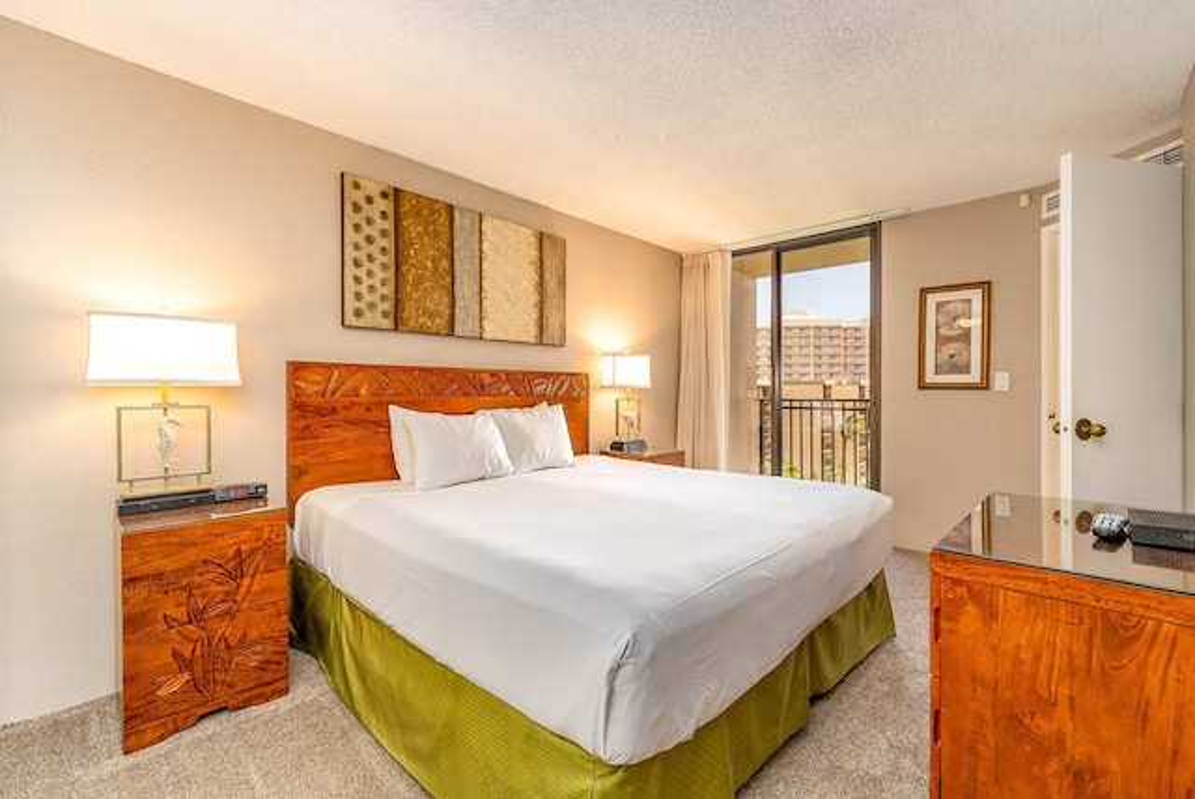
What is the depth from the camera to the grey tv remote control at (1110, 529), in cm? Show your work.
Edge pixels: (1090, 527), (1130, 527)
Physical span across the line of sight ≈ 9.1 cm
Span in the image = 1130 − 1090 = 40 px
Focal length ≈ 530 px
Depth = focal length × physical span ÷ span in the image = 530 × 9.1 ÷ 40 = 120.6 cm
